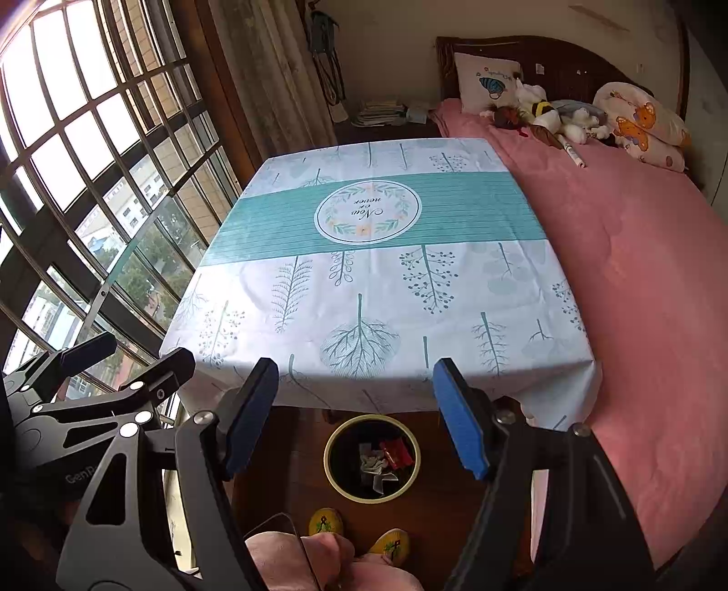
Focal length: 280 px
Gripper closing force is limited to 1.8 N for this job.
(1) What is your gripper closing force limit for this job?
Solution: My gripper closing force is limited to 1.8 N.
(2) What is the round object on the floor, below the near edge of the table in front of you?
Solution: A trash bin
(3) Please determine whether the red wrapper at (398, 453) is closer to the camera than the table at (373, 282). (yes/no)
Solution: No.
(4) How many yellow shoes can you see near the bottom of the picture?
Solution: Two
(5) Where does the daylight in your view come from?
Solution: The window on the left
